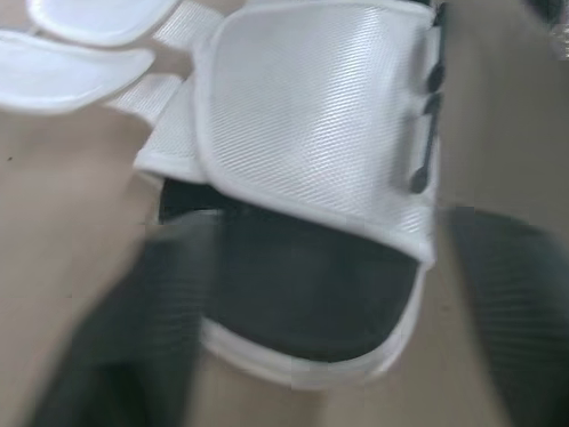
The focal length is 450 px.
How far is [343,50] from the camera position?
0.508 feet

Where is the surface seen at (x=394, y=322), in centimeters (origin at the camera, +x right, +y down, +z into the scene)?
(3.0, 2.9, 12.0)

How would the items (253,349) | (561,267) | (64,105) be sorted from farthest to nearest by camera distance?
1. (64,105)
2. (253,349)
3. (561,267)

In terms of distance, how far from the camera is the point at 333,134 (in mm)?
138

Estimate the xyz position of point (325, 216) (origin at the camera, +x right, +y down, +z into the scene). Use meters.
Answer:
(0.012, 0.001, 0.129)

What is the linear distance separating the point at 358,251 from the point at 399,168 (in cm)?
2.9

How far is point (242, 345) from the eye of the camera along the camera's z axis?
4.65 inches

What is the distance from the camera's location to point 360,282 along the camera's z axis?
0.126m

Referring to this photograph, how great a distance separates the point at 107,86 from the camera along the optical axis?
0.560 feet

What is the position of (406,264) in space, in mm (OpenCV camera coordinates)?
(35, 15, 128)

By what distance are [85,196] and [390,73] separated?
0.131 m

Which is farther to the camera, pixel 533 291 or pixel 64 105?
pixel 64 105

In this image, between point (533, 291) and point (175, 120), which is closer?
point (533, 291)

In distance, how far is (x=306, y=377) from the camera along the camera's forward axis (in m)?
0.117

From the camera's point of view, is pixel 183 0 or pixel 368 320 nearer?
pixel 368 320

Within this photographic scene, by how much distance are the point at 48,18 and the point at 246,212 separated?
5.33 inches

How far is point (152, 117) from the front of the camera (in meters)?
0.167

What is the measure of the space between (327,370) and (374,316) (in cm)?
1.9

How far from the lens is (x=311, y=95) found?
14.6 cm

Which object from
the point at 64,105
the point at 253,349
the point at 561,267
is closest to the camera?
the point at 561,267

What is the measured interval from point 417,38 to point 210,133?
8.4cm

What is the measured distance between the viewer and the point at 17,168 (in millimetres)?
200

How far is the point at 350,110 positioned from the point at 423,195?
3.6 centimetres
